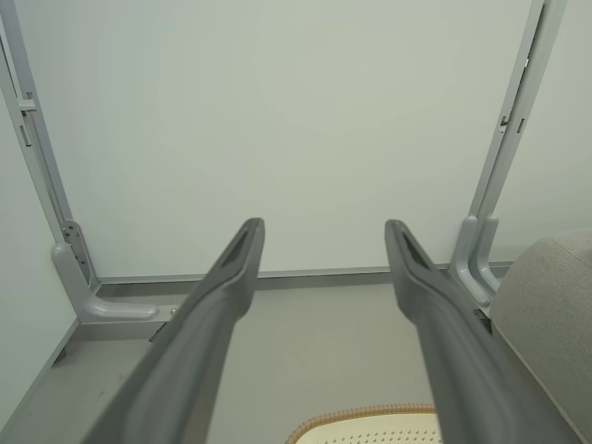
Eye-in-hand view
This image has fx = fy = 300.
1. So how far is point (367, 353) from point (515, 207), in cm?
Best guess: 55.8 cm.
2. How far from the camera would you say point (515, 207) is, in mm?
It's roughly 778 mm from the lens.
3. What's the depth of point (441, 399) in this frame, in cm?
6.2 cm.
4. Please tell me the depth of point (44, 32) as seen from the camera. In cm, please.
Point (44, 32) sits about 49.8 cm away.
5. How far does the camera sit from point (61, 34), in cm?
50.1 cm.
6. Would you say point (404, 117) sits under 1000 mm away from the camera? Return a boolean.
True
